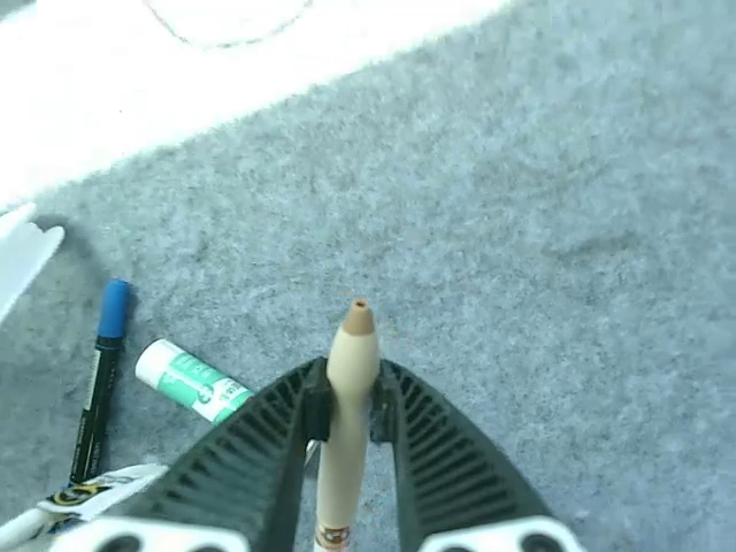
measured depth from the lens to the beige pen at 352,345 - 5 inches.
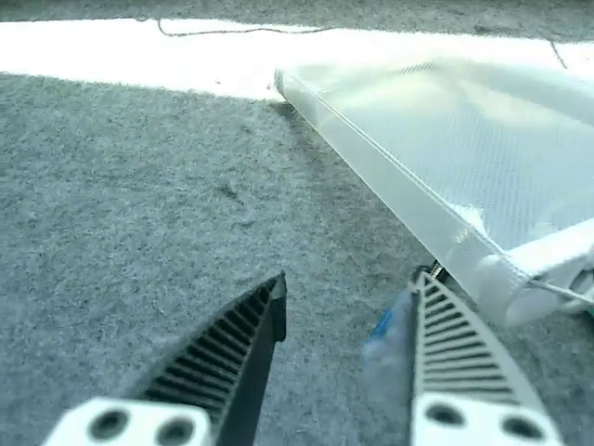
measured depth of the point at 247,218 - 10 inches.
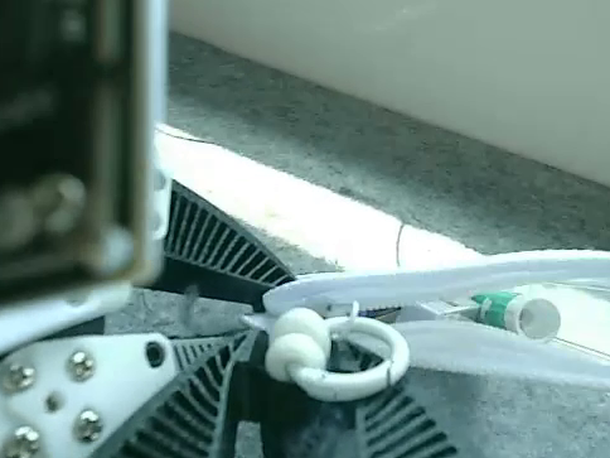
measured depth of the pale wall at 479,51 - 18 inches.
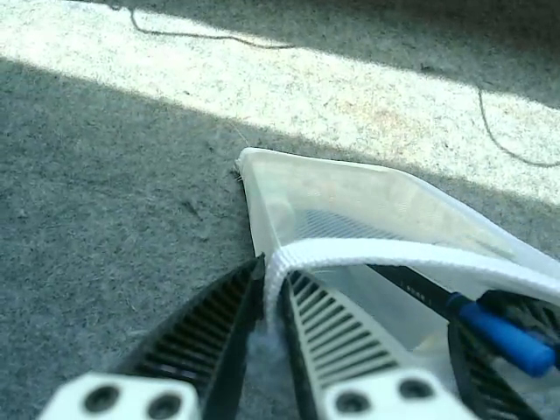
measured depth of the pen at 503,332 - 4 inches.
